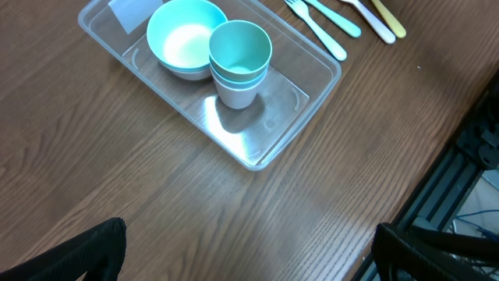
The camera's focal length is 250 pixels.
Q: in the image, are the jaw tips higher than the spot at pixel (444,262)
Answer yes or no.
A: yes
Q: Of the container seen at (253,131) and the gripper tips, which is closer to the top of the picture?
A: the container seen at (253,131)
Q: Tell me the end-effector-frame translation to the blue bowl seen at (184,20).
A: 10.7 cm left; 6.8 cm up; 38.2 cm forward
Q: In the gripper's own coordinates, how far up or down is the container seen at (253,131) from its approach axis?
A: 9.2 cm down
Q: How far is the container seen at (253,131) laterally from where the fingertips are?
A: 0.6 cm right
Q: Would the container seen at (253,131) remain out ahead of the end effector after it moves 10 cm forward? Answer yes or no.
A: yes
